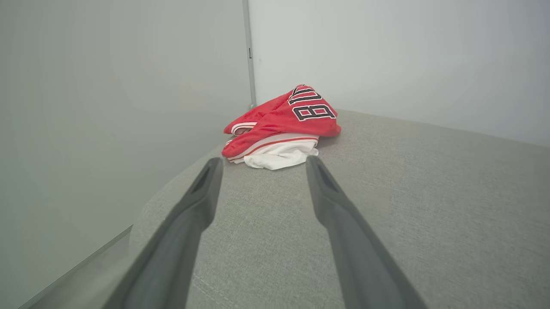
Input: Does the garment measure less than 32 centimetres from side to side?
[a] Yes
[b] No
Output: [a]
Input: Where along the depth axis is the garment, counting from the camera?
[a] 68.3 centimetres
[b] 257.9 centimetres
[c] 35.2 centimetres
[d] 132.7 centimetres
Output: [c]
